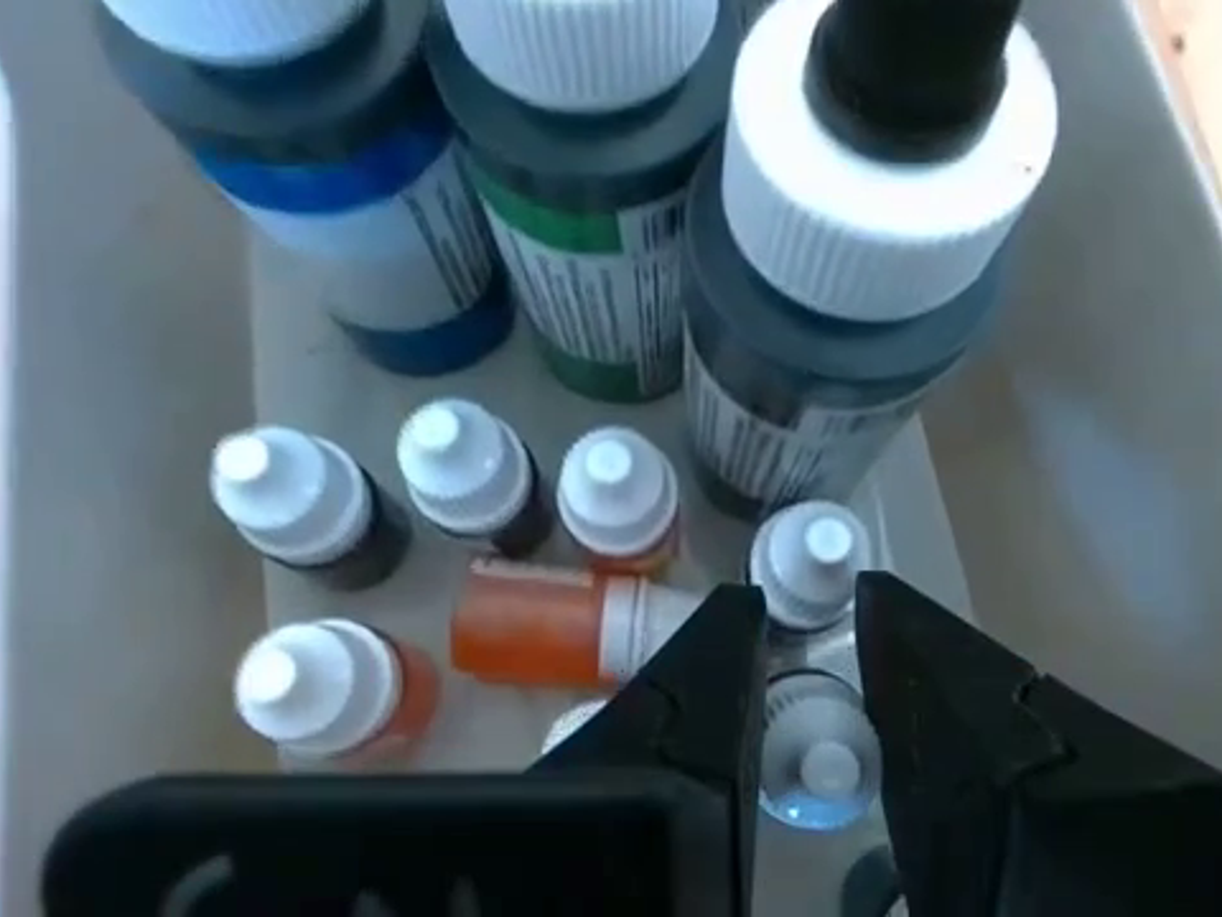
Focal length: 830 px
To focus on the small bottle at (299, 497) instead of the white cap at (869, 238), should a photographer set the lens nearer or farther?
farther
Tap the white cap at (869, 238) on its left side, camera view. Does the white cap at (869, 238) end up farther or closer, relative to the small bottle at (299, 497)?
farther
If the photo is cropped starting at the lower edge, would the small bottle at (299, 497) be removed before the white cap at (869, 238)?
yes
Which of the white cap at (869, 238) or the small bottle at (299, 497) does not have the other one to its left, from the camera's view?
the small bottle
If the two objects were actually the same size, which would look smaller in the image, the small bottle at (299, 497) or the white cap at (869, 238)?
the small bottle
